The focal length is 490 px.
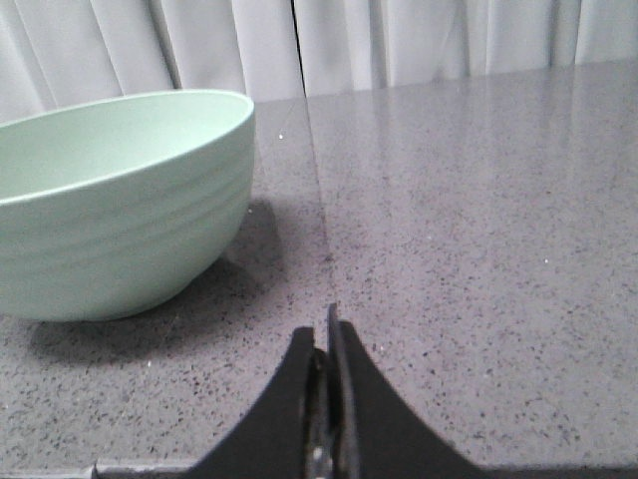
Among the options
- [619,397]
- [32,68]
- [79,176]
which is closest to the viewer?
[619,397]

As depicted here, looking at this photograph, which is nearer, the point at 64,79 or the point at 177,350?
the point at 177,350

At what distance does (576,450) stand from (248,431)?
151mm

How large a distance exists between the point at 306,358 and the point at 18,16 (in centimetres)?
84.2

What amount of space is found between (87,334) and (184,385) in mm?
82

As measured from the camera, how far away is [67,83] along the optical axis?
773 mm

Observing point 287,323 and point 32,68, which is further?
point 32,68

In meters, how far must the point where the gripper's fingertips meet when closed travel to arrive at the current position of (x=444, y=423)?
0.097

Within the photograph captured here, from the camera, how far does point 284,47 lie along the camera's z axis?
2.374ft

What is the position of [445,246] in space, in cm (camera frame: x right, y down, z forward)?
(8.0, 1.2, 30.6)

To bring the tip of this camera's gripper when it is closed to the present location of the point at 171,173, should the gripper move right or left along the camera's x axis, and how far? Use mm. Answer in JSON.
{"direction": "left", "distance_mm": 66}

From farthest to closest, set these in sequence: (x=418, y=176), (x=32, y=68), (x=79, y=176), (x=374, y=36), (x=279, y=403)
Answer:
(x=32, y=68) > (x=374, y=36) > (x=418, y=176) > (x=79, y=176) > (x=279, y=403)

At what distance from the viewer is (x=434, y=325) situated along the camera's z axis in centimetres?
24.2

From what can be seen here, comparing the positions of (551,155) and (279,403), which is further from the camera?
(551,155)

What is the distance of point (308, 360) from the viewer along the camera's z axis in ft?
0.308

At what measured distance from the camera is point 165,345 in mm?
256

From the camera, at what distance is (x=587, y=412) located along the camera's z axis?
0.611 ft

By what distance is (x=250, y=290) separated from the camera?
29.0cm

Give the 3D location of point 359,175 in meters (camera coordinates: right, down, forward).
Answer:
(0.038, -0.047, 0.434)

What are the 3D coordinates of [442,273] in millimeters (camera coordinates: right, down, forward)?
(72, 26, 280)

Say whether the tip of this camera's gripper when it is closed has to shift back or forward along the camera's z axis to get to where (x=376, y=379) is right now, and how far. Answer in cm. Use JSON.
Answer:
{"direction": "back", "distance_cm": 3.0}

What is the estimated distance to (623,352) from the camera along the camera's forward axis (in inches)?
8.27

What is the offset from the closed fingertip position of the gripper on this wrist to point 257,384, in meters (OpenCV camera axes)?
(-0.029, 0.039, 0.106)

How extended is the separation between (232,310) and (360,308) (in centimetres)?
7.2

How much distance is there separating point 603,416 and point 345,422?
155mm

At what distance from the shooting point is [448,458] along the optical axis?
64 mm

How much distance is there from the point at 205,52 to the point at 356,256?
548 millimetres
